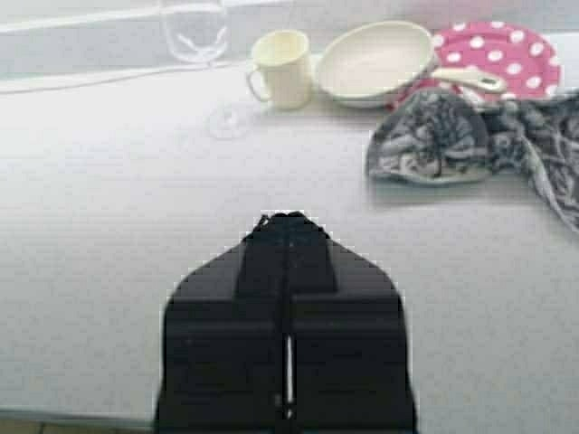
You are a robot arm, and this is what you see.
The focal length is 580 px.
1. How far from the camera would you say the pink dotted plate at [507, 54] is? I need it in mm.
738 millimetres
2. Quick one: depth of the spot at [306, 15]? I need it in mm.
810 millimetres
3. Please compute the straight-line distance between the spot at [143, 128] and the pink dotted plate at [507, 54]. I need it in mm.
497 millimetres
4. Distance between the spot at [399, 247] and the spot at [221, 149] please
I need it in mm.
282 millimetres
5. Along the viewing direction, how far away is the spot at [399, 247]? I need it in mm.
610 millimetres
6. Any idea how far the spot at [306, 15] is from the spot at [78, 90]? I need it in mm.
382 millimetres
